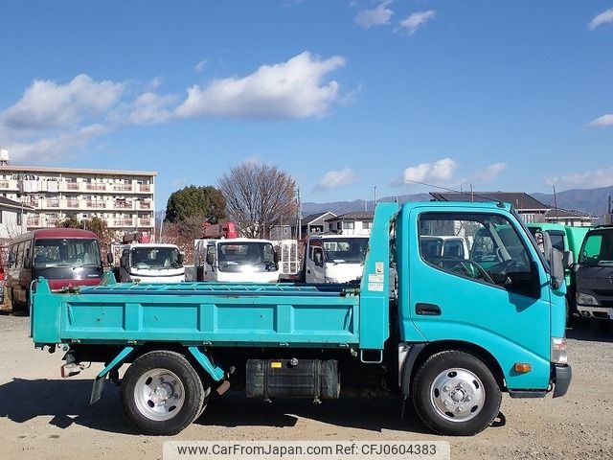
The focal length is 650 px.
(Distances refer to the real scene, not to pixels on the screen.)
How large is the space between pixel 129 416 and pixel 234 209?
47318mm

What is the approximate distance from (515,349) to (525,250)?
978mm

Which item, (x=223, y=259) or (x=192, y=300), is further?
(x=223, y=259)

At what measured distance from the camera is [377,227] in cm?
671

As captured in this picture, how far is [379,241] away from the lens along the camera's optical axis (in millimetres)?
6645

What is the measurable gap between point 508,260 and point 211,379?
10.9 feet

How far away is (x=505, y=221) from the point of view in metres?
6.58

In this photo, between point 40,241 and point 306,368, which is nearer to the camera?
point 306,368

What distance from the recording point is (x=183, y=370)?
21.8ft

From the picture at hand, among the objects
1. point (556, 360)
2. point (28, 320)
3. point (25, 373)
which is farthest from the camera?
point (28, 320)

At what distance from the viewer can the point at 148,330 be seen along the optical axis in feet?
21.8

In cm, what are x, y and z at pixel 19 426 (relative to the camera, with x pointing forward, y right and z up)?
(707, -312, -214)

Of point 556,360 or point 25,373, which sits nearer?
point 556,360

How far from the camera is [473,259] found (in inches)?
265

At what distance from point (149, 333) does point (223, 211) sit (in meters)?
50.7

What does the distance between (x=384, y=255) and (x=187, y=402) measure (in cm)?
252

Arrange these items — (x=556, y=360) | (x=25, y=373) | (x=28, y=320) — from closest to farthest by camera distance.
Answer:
(x=556, y=360) → (x=25, y=373) → (x=28, y=320)

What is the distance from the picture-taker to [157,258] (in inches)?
780

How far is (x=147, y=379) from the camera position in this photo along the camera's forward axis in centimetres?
677

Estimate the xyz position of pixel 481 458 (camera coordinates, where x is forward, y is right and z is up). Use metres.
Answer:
(5.94, 1.60, -2.09)

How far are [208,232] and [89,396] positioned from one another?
23.1 m

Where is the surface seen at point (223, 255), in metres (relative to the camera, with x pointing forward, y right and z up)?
(18.11, -2.31, -0.71)

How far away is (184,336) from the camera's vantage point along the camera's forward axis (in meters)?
6.61
